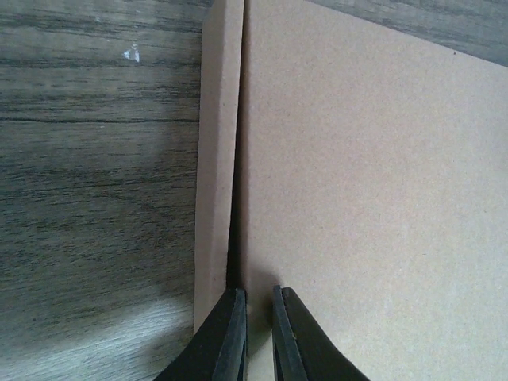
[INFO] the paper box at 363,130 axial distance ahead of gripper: 1.3 inches.
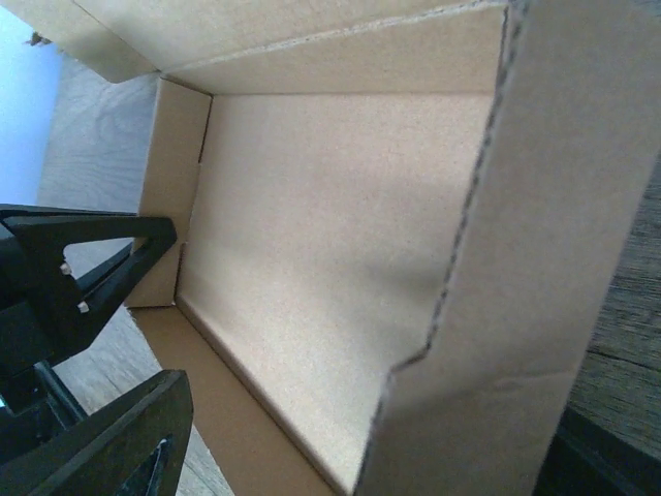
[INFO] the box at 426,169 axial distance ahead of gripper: 2.0 inches.
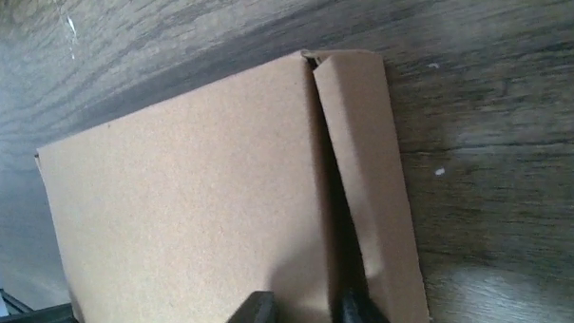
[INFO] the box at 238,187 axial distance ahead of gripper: 0.6 inches.
